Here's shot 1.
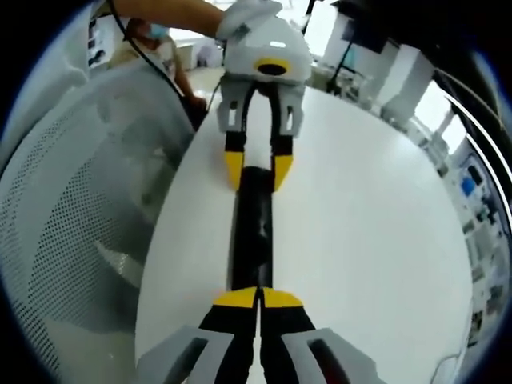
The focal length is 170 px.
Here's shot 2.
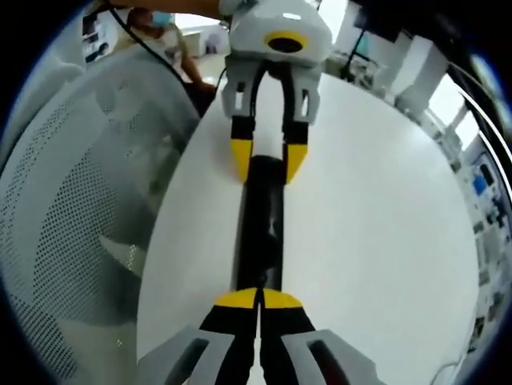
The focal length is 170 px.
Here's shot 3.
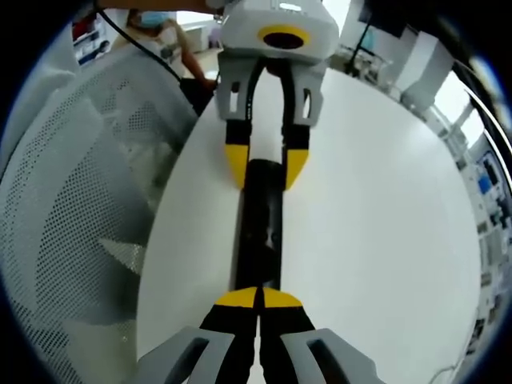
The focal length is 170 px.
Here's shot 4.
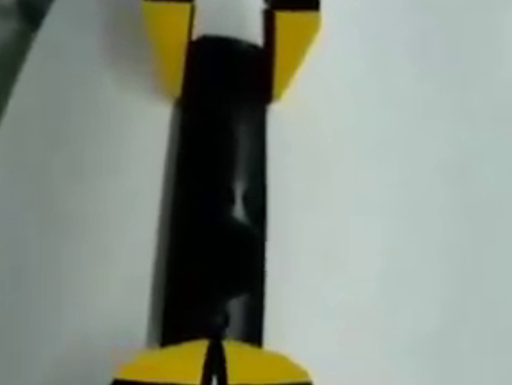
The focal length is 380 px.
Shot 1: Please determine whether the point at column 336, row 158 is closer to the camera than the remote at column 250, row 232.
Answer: No
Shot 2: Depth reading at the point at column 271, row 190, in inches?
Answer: Around 6.5 inches
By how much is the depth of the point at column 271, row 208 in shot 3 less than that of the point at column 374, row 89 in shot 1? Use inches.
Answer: 58.8 inches
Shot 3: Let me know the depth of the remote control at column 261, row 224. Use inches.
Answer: Around 5.8 inches
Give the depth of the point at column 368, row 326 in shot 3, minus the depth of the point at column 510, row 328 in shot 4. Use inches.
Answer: -2.0 inches
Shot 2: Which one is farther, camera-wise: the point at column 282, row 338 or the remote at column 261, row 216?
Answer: The remote at column 261, row 216
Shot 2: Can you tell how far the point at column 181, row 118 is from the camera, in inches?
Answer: Around 8.1 inches
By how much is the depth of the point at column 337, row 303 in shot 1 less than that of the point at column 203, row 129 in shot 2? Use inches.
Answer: 2.8 inches
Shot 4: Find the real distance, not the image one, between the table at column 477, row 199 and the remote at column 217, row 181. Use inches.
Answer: Around 6.0 inches
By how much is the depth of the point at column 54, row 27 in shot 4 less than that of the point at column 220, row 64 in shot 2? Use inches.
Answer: 76.8 inches
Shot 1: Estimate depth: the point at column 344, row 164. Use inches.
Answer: Around 11.0 inches
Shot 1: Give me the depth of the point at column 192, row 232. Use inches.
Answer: Around 6.5 inches
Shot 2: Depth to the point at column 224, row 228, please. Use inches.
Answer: Around 6.2 inches
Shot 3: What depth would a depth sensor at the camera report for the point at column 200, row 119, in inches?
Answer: Around 8.6 inches
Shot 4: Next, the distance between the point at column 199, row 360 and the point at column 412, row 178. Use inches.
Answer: Around 5.7 inches
